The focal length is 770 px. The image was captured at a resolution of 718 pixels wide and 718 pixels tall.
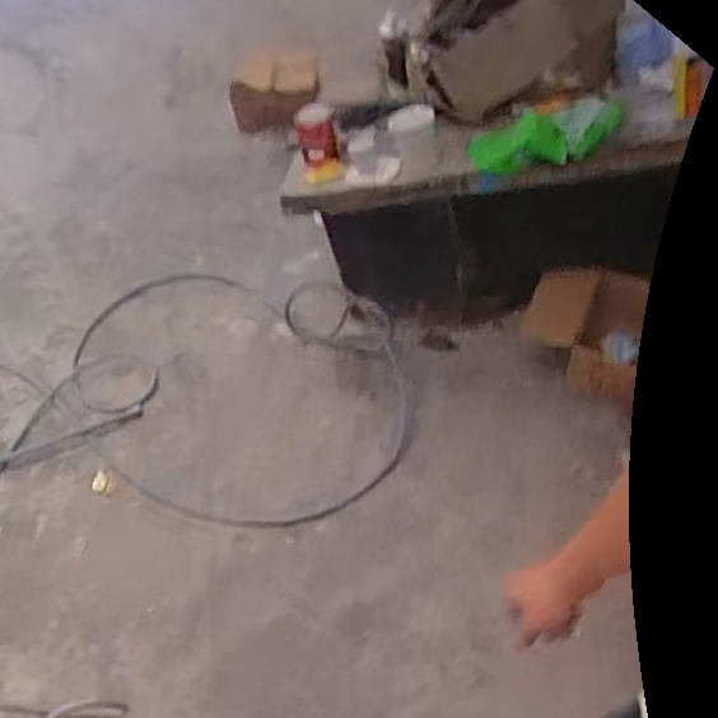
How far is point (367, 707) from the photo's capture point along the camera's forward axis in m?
1.557

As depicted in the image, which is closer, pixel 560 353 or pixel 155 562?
pixel 155 562

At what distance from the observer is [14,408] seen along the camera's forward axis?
221.7 centimetres

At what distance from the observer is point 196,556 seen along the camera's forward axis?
1847 mm

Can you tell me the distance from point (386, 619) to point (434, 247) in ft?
3.111

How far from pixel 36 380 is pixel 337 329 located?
90.8cm

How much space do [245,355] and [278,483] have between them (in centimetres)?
54.3

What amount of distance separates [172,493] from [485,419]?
860mm

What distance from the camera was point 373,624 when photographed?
1664 millimetres

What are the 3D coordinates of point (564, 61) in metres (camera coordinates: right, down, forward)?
(0.541, -0.783, 2.027)

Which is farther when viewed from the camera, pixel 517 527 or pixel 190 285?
pixel 190 285

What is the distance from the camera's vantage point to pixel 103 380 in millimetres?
2274

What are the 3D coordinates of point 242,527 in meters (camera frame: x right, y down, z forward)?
(-0.285, 0.412, 1.880)

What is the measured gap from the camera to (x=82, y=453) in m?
2.062

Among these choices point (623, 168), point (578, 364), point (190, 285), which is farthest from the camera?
point (190, 285)

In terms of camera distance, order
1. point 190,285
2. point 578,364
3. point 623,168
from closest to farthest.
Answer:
point 623,168 → point 578,364 → point 190,285

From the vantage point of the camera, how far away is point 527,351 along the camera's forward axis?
2194 mm

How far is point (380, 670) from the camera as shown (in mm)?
1601

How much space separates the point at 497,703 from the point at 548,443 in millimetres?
795

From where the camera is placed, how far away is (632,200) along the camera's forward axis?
72.71 inches

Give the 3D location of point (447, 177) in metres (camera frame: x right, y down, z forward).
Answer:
(0.218, -0.446, 1.893)

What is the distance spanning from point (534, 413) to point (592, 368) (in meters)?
0.292

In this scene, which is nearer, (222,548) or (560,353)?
(222,548)
